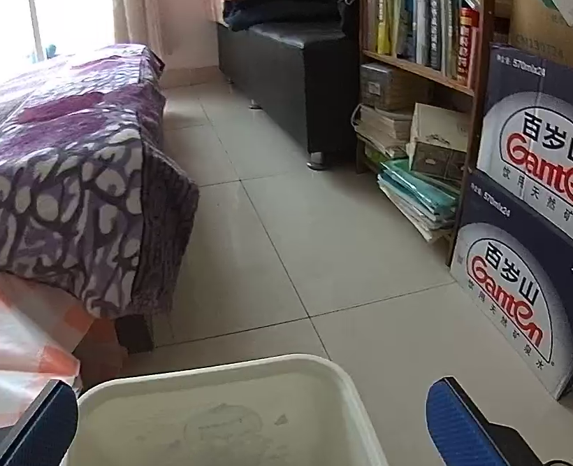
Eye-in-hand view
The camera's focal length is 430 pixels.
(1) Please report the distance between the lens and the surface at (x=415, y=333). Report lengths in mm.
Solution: 714
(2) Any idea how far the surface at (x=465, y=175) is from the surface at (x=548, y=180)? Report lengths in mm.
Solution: 216
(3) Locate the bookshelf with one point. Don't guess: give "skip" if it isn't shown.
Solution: (x=422, y=5)
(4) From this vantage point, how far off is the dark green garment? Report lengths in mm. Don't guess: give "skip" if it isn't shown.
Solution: skip
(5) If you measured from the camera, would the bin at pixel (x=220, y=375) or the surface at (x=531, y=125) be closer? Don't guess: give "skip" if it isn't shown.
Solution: bin at pixel (x=220, y=375)
